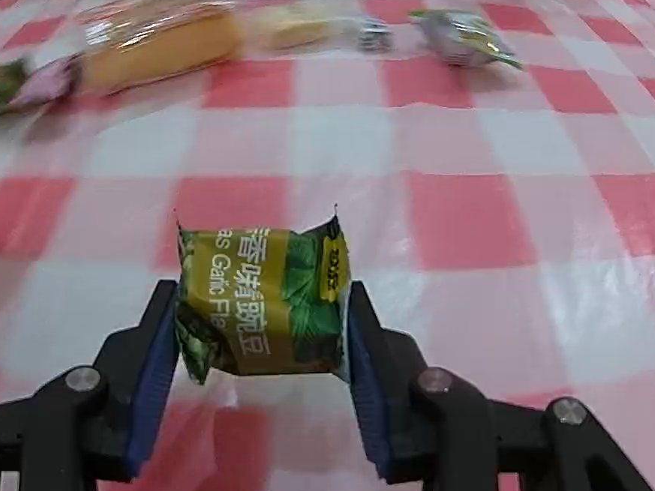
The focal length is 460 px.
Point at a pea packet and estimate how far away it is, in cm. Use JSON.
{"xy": [264, 296], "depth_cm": 11.0}
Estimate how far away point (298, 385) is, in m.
0.146
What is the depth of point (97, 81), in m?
0.269
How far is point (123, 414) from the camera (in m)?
0.072
